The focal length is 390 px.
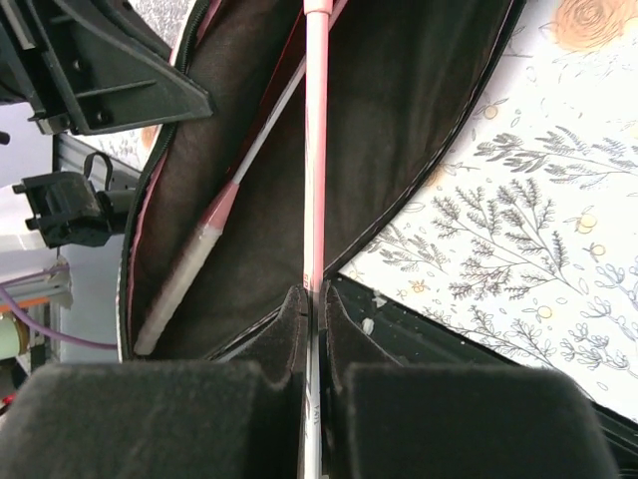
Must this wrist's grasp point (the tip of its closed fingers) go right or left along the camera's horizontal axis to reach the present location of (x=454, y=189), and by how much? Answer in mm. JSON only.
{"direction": "right", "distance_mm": 106}

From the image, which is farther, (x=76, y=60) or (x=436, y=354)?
(x=436, y=354)

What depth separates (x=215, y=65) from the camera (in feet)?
0.738

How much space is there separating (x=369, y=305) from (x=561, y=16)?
0.260 meters

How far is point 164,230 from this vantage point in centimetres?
28.0

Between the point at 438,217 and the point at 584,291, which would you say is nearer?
the point at 584,291

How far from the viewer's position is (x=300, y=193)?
14.49 inches

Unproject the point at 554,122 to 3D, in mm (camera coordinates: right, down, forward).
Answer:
(157, -81, 259)

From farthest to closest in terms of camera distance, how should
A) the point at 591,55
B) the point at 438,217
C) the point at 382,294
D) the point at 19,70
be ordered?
the point at 382,294 > the point at 438,217 > the point at 591,55 > the point at 19,70

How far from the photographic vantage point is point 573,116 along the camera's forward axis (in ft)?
0.827

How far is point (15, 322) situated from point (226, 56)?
35.73 inches

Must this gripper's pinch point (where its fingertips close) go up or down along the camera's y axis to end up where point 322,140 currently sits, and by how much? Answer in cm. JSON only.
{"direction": "up", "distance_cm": 5.4}

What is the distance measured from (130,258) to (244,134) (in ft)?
0.388

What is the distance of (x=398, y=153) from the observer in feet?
1.058

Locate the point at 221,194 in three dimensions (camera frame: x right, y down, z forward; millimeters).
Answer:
(-73, -37, 294)

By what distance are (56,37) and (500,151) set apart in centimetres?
28.7

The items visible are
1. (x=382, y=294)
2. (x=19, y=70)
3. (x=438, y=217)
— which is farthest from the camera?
(x=382, y=294)

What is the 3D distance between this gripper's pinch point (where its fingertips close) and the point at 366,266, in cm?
21.6

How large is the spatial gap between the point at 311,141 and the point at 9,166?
2.528 ft

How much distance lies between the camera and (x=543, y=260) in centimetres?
27.3

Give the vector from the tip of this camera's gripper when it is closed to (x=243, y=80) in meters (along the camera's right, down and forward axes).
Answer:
(-0.045, -0.119, 0.089)

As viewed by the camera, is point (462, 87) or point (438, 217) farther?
point (438, 217)

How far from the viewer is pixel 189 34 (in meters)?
0.211

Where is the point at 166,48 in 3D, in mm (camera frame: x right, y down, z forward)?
(-92, -118, 234)

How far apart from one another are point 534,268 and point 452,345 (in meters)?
0.092

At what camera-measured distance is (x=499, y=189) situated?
0.284 meters

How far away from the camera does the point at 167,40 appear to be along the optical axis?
0.489 m
